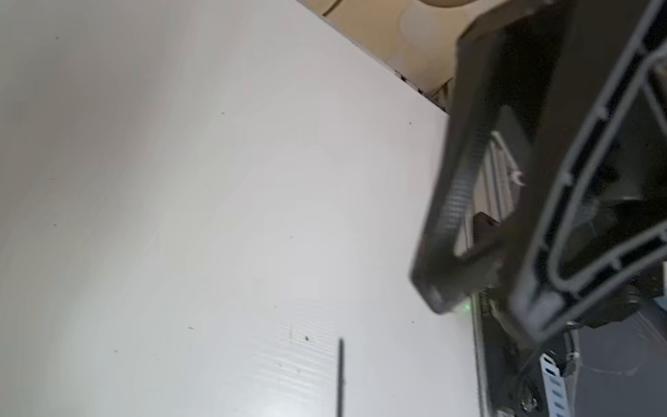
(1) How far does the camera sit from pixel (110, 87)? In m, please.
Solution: Approx. 0.312m.
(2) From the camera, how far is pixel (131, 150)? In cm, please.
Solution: Approx. 29.9cm.
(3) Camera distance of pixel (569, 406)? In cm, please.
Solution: Approx. 45.0cm.
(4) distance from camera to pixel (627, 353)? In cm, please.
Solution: Approx. 57.1cm.
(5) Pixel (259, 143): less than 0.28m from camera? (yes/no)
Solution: No.
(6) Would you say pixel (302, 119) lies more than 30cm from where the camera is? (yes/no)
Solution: Yes.
